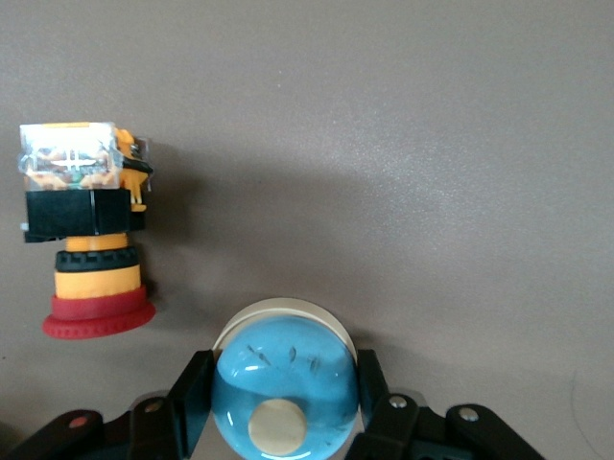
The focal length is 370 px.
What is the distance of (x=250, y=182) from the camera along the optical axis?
6.09 inches

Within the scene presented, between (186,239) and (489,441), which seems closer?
(489,441)

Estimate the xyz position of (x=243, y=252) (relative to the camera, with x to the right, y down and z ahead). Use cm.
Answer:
(-2.8, 0.9, 15.8)

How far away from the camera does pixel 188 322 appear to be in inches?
6.38

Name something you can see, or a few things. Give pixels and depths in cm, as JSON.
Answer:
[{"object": "blue domed bell", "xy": [284, 379], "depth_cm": 12.7}]

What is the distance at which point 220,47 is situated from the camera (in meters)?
0.15

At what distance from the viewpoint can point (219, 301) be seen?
0.16 meters

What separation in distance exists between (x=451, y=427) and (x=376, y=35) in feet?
0.46

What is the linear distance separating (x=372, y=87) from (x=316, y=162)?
0.04 m

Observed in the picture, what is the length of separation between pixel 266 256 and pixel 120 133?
73mm

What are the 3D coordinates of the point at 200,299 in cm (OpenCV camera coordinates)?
(-4.7, 3.0, 16.1)

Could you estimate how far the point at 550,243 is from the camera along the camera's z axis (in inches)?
6.11

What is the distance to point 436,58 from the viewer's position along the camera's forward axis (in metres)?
0.15

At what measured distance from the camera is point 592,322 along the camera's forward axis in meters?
0.16

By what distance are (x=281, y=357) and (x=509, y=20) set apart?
156mm

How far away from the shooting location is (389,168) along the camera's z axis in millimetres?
153

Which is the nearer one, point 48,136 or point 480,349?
point 48,136

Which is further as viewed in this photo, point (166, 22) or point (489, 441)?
point (166, 22)
